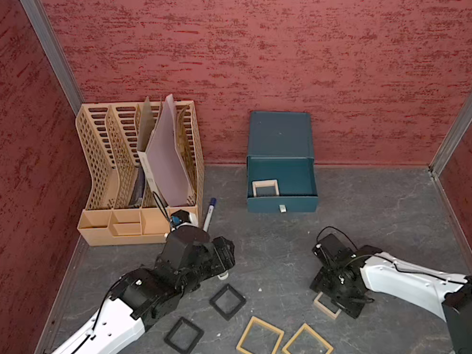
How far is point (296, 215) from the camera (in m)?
1.106
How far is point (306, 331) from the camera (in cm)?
87.2
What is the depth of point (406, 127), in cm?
114.6
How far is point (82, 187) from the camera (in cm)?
110.0
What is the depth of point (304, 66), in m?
0.977
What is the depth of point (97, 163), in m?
1.096
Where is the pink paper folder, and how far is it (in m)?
(166, 152), 0.854 m
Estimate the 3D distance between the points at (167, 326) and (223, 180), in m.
0.517
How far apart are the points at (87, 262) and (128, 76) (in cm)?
55.4
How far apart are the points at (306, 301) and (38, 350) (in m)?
0.704
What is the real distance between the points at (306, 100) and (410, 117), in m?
0.344
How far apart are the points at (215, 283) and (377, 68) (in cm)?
75.8
